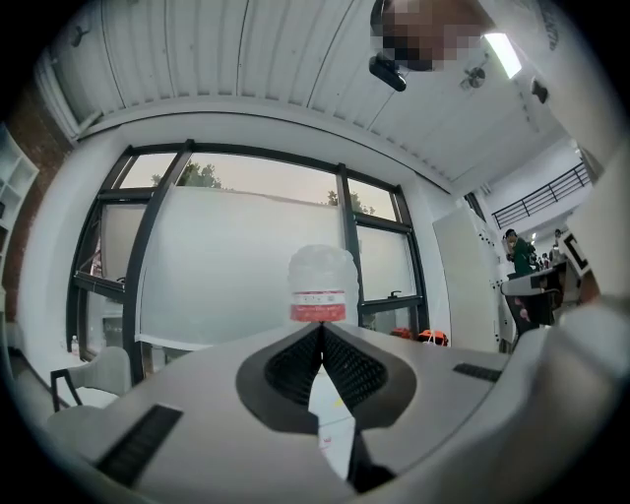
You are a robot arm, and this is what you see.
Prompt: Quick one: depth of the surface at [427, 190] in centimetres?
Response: 167.4 cm

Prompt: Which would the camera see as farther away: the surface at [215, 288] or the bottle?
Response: the surface at [215, 288]

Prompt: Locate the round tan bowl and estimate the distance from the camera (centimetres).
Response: round tan bowl not visible

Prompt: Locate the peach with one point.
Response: not found

